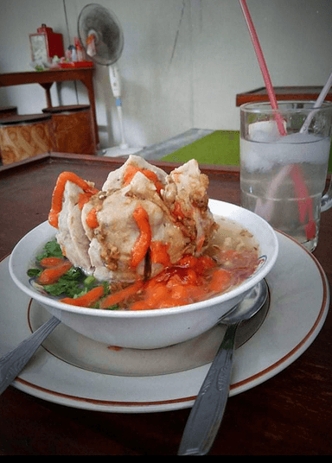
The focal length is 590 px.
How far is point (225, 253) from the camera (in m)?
0.46
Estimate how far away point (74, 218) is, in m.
0.42
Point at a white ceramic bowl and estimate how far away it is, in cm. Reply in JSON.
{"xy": [147, 321], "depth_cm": 34.6}
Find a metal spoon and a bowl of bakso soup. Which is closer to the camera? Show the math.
Metal spoon: at (219, 380), depth ≈ 33.6 cm
Bowl of bakso soup: at (142, 256), depth ≈ 40.3 cm
Compare the depths: 33.6 < 40.3
Answer: metal spoon
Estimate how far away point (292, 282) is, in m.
0.43
